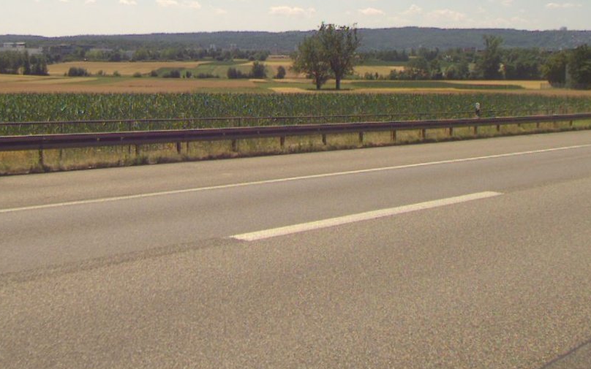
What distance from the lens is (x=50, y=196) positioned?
1051cm

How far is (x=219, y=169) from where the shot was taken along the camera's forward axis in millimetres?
14868

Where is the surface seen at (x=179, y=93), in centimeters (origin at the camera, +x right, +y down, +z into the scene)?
(-734, -552, 4561)

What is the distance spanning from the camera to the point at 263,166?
51.3ft

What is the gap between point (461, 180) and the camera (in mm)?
13524

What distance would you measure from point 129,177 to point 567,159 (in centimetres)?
1068

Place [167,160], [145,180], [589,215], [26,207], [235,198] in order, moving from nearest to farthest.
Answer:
[26,207], [589,215], [235,198], [145,180], [167,160]

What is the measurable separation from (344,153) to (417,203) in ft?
30.1

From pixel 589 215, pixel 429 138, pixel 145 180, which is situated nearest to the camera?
pixel 589 215

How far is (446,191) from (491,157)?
275 inches

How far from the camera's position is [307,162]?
55.0ft

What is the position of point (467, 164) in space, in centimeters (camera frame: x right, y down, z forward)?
(362, -46, 1681)

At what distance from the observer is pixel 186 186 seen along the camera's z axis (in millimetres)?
11988

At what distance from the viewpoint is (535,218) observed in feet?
32.0

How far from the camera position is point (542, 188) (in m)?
12.9

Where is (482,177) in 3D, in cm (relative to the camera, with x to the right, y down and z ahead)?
(337, -18, 1444)

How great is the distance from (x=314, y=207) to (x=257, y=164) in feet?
20.0

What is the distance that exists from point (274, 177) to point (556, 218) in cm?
528

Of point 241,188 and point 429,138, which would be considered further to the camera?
point 429,138

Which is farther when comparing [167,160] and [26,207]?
[167,160]

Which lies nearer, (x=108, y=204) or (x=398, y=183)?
(x=108, y=204)

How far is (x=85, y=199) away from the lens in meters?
10.3

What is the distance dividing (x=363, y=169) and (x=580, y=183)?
382cm
